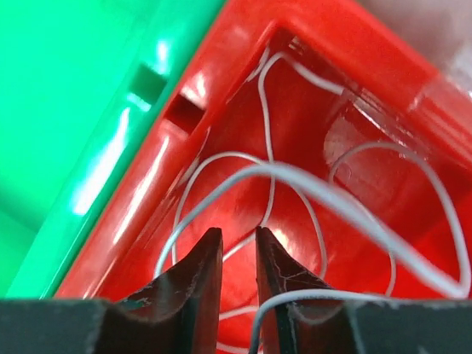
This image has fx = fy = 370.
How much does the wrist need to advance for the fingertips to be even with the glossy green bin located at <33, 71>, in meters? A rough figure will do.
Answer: Estimated 0.05m.
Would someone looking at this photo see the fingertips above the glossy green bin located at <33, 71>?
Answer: No.
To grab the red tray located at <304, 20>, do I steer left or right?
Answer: Right, no doubt.
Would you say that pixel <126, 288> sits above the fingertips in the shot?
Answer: No.
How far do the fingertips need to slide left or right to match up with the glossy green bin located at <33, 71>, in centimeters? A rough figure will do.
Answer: Looks like 9cm to the left.
